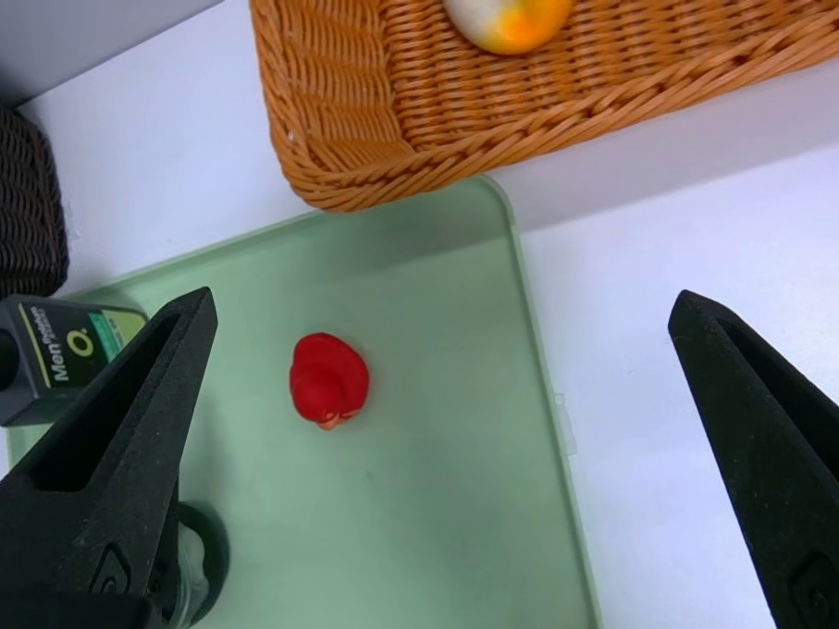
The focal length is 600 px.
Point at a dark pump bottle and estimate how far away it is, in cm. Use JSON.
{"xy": [40, 345], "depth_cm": 31.2}
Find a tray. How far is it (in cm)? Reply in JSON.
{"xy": [398, 514], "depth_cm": 33.2}
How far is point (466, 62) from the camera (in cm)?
32.6
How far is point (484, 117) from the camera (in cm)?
32.0
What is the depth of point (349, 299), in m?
0.353
